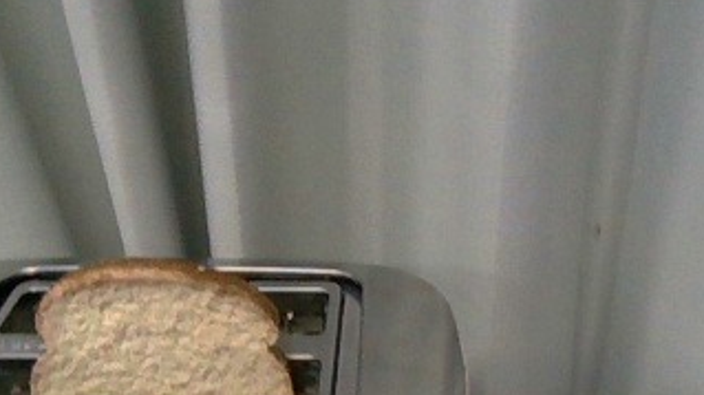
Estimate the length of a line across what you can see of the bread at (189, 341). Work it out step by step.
Actual span: about 9.2 cm
Edge pixels: (39, 337), (280, 344)
Span in the image = sqrt((280 - 39)^2 + (344 - 337)^2) = 241 px
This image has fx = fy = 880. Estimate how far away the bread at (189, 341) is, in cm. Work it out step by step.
Depth = focal length * actual span / span in the image = 880 * 9.2 / 241 = 33.6 cm
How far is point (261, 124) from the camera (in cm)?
47.1
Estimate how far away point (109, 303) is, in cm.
33.0
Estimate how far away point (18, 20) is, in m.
0.439
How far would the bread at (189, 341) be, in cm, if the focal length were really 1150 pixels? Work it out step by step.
Depth = focal length * actual span / span in the image = 1150 * 9.2 / 241 = 43.9 cm
